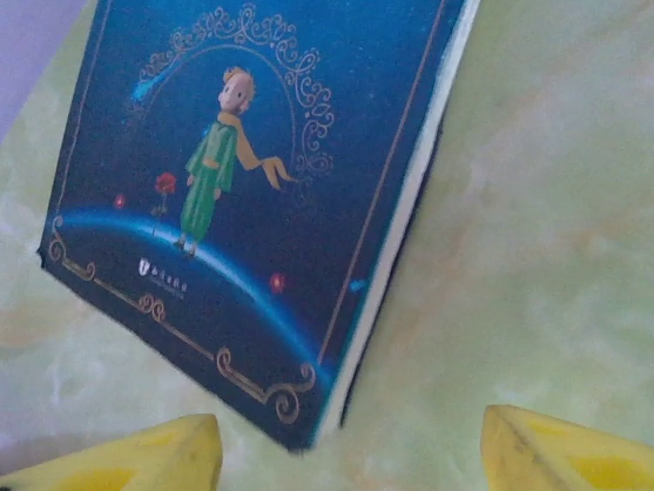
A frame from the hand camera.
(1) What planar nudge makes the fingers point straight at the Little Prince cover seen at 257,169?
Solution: left 2.6 centimetres and up 3.8 centimetres
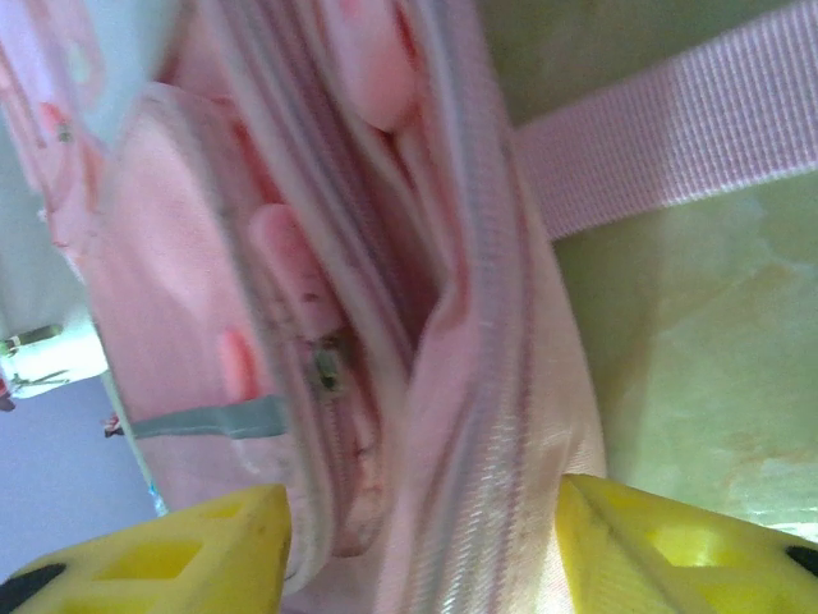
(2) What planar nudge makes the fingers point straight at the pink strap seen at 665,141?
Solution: right 4.7 centimetres and up 6.1 centimetres
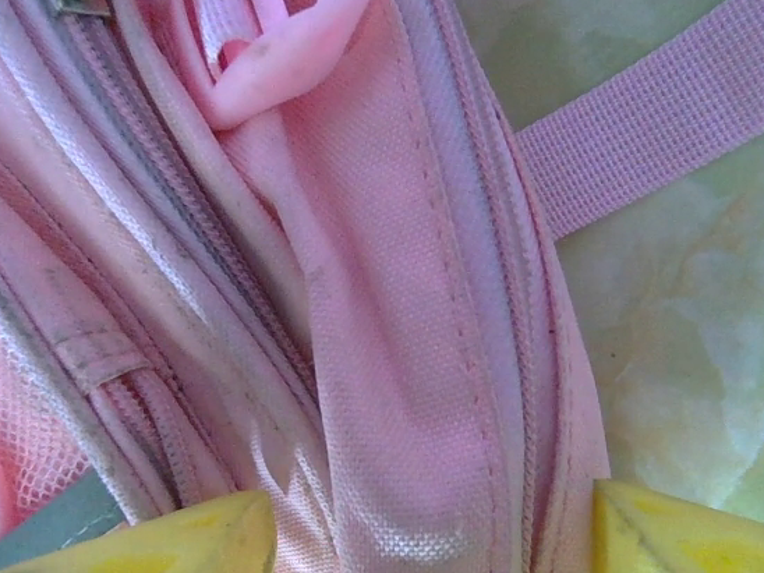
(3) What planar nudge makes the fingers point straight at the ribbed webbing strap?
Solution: right 5.4 centimetres and up 6.4 centimetres
